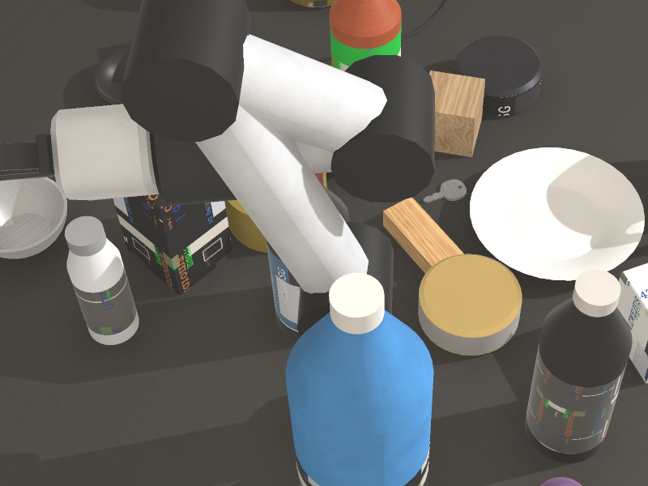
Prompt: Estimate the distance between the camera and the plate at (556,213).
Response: 106.8 centimetres

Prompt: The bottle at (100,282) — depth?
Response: 93.7 centimetres

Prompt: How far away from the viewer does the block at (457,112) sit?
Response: 108.4 centimetres

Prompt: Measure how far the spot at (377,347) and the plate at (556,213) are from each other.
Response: 45.5 centimetres

